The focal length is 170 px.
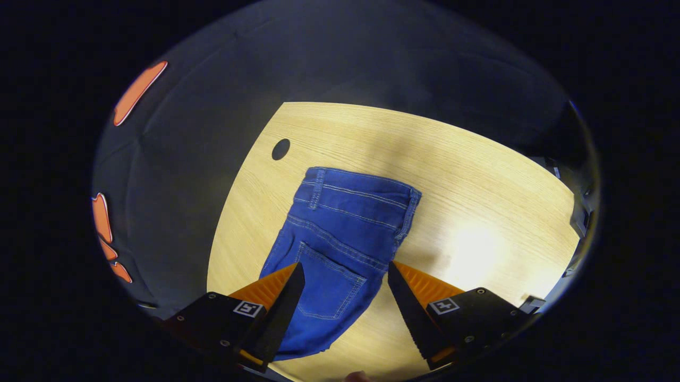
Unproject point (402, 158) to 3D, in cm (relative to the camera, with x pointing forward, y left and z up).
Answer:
(21.8, -8.5, 5.8)

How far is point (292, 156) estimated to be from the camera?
1.085 ft

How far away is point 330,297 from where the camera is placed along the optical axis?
192mm

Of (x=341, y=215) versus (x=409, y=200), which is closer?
(x=409, y=200)

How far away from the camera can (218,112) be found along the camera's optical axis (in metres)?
0.276

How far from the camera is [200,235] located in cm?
38.3

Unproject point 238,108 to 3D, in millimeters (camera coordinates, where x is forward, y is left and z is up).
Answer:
(317, 260, 250)

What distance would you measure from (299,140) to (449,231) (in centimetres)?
32.6

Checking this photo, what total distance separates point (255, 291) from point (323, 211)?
0.174m

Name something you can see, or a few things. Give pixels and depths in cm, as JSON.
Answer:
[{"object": "jeans", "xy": [340, 239], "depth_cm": 21.7}, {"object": "worktop", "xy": [478, 175], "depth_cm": 16.1}]

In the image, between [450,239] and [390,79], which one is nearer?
[450,239]

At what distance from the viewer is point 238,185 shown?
419mm

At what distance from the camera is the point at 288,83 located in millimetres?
386

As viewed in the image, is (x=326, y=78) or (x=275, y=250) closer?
(x=275, y=250)

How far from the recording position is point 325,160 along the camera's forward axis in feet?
0.930

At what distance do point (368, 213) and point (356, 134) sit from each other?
0.154m

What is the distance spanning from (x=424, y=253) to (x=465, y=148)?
164mm

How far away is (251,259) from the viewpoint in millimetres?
314
